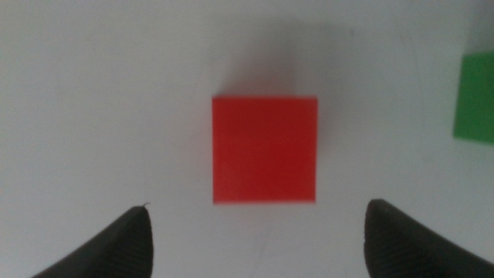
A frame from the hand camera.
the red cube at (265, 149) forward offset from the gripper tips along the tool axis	5 cm
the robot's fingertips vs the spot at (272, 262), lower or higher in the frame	higher
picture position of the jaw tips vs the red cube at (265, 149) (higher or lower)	lower
